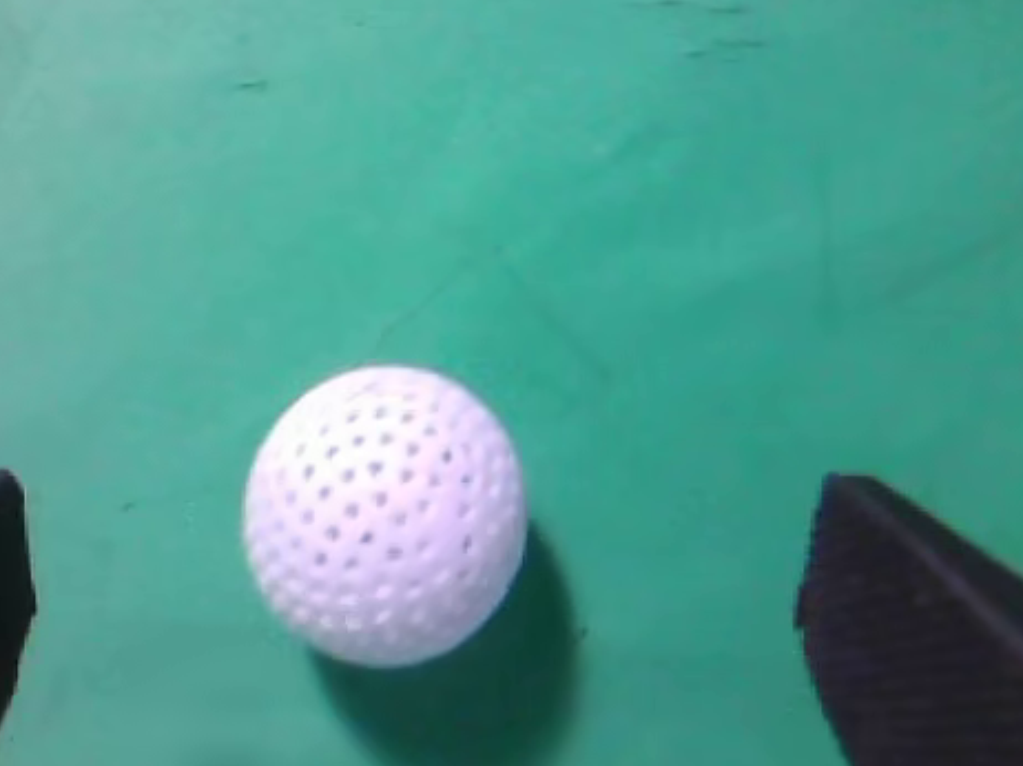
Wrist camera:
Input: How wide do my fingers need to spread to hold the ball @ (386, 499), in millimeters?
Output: roughly 38 mm
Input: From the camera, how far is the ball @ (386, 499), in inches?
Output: roughly 5.5 in
